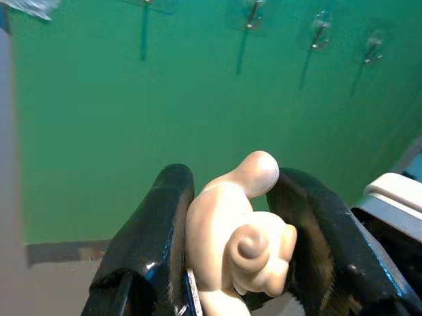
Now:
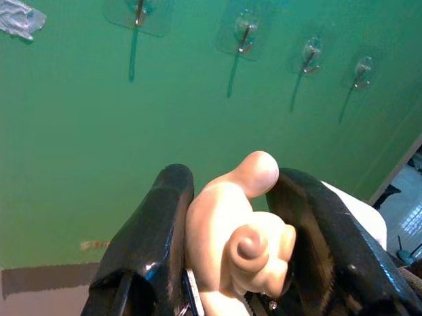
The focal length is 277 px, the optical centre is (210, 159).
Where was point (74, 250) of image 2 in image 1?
[93, 227]
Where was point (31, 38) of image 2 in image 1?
[48, 18]
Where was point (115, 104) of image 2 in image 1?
[129, 83]
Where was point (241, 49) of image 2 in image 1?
[249, 25]
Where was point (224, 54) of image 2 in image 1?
[233, 30]
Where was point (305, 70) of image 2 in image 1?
[315, 45]
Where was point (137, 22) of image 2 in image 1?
out of view
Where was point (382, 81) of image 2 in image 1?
[395, 55]
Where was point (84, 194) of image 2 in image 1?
[101, 172]
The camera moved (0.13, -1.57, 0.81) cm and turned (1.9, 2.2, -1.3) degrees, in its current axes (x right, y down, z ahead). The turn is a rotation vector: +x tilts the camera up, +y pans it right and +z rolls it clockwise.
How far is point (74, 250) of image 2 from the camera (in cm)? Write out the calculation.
Same point in image 1: (93, 227)
Lens distortion: small
With the camera's turn undone = (93, 227) rotated by (-1.9, -2.2, 1.3) degrees = (77, 235)
Shift in y = 235 - 250 = -15 px
Pixels from centre = 235 - 159 = 76 px
Depth = (focal length * move down - pixels from centre * move ahead) / shift = (277 * (-1.57) - 76 * 0.81) / (-15) = (-434.89 - 61.56) / (-15) = -496.45 / (-15) = 33.1 cm
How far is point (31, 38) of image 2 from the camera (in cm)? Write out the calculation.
Same point in image 1: (48, 18)
Lens distortion: small
With the camera's turn undone = (48, 18) rotated by (-1.9, -2.2, 1.3) degrees = (39, 23)
Shift in y = 23 - 38 = -15 px
Pixels from centre = 23 - 159 = -136 px
Depth = (focal length * move down - pixels from centre * move ahead) / shift = (277 * (-1.57) - (-136) * 0.81) / (-15) = (-434.89 - (-110.16)) / (-15) = -324.73 / (-15) = 21.6 cm
